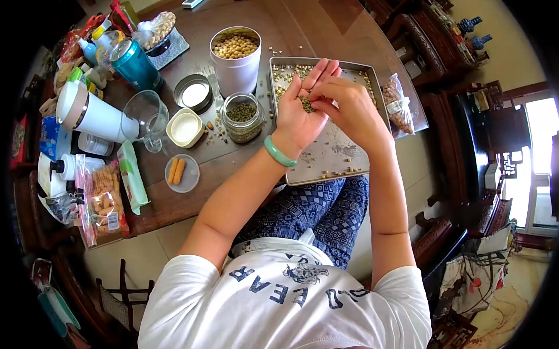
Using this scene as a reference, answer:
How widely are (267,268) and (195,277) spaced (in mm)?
113

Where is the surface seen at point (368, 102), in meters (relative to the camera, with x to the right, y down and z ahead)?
(0.122, -0.099, 0.214)

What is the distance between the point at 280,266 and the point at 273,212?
0.784 ft

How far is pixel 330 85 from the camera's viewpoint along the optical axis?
0.748ft

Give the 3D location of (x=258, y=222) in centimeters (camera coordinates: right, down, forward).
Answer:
(-6.3, 13.9, 51.2)

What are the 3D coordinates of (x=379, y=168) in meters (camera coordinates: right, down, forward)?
(0.156, -0.009, 0.252)

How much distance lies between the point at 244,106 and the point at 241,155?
3.89 inches

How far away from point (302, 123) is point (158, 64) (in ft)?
1.30

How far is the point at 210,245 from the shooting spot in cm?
26.8

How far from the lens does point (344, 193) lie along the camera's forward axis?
54.3 cm

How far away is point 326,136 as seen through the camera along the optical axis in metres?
0.39

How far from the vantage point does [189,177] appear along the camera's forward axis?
0.33 meters

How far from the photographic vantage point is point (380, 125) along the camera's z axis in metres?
0.22

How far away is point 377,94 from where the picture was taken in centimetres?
39.9

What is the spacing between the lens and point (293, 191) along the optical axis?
515 millimetres

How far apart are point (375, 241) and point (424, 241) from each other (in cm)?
89.4

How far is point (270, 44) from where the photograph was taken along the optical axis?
37.5cm

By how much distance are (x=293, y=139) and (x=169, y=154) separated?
28.3 cm
